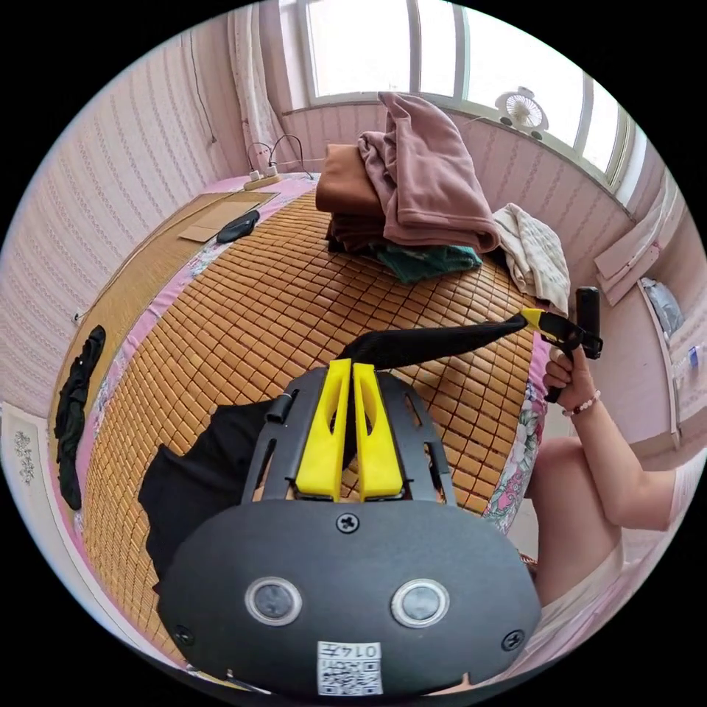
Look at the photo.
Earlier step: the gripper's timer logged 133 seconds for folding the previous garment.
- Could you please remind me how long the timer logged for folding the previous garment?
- 133 seconds
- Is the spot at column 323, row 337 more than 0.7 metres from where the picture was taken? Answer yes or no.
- no
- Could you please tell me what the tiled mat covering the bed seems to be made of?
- Bamboo or wood pieces
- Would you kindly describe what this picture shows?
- A gripper holds a black piece of cloth over a bed, with a stack of folded fabrics near the window and a person at the right holding a second gripper on the same cloth.
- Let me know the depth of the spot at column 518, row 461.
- 0.263 metres
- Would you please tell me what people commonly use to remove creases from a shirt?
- An iron or a steamer
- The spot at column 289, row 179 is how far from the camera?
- 0.766 metres
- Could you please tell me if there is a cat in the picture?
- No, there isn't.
